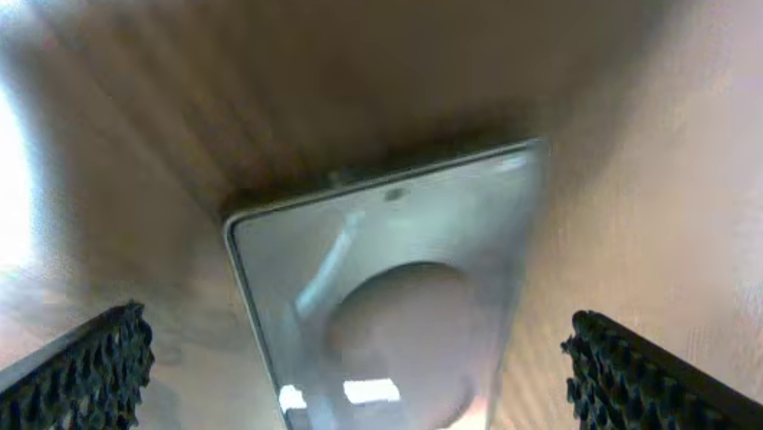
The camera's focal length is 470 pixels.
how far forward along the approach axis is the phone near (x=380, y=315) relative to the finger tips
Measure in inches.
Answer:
approx. 1.3 in
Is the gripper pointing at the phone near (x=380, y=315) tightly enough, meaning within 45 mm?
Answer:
yes
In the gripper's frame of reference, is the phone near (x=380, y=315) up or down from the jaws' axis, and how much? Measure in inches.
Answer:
1.0 in down
